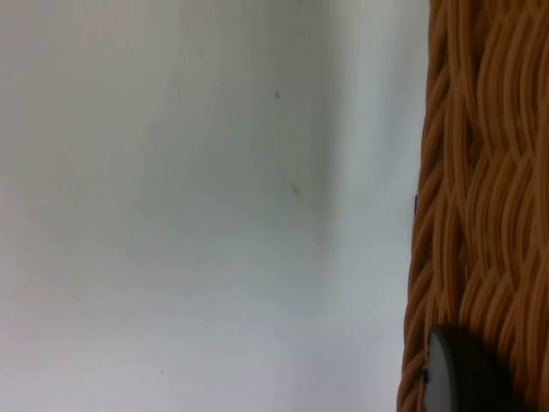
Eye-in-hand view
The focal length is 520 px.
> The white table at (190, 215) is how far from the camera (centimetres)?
I'd say 29.7 cm.
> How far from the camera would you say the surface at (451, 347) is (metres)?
Approximately 0.121 m.
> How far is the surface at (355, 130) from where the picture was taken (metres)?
Maybe 0.356 m.
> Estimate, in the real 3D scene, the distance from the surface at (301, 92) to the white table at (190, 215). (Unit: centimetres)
Best guess: 10.6 cm.
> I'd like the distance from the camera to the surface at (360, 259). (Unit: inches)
The camera is 14.6 in from the surface at (360, 259).
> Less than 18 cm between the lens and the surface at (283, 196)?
nope
